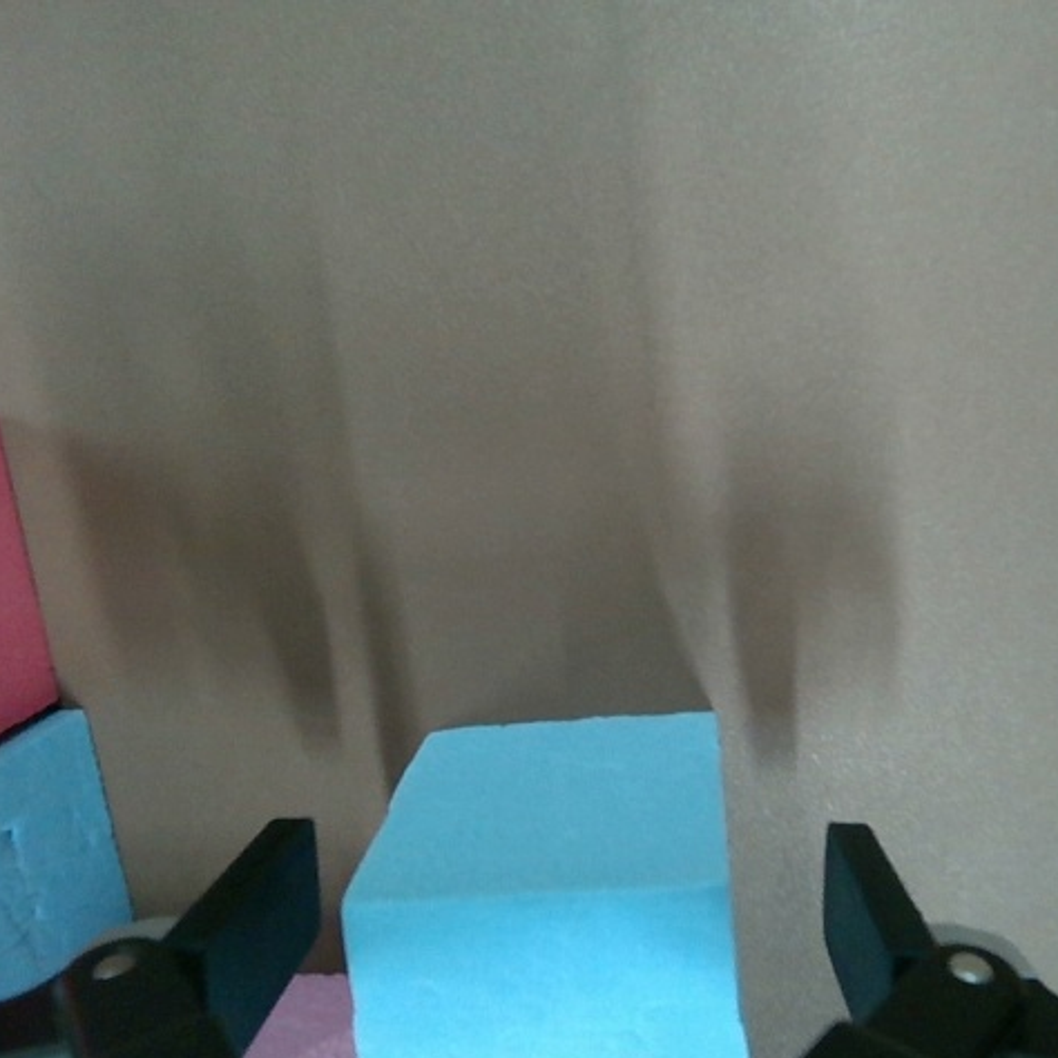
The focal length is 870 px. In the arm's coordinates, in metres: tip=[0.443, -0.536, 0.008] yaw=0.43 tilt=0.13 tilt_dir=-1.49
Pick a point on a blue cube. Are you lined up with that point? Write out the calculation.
Blue cube: pixel (541, 893)
Spot straight below the gripper: (571, 872)
Gap right in the picture ≈ 0.001 m
Gap up in the picture ≈ 0.024 m (measured in the arm's xy plane; from this camera angle, the point appears below the landing spot)
Picture right, in the arm's axes = (cos(yaw), sin(yaw)) = (cos(0.43), sin(0.43)) = (0.909, 0.417)
Picture up, in the arm's axes = (-sin(yaw), cos(yaw)) = (-0.417, 0.909)
Move = gap right × picture right + gap up × picture up = 0.001 × (0.909, 0.417) + 0.024 × (-0.417, 0.909) = (-0.009, 0.022) m
Goal = tip + move = (0.443, -0.536) + (-0.009, 0.022) = (0.434, -0.514) m
Distance to move = √((-0.009)² + 0.022²) = 0.024 m
Lined up (within 0.02 m)? 0.024 ≥ 0.02, so no
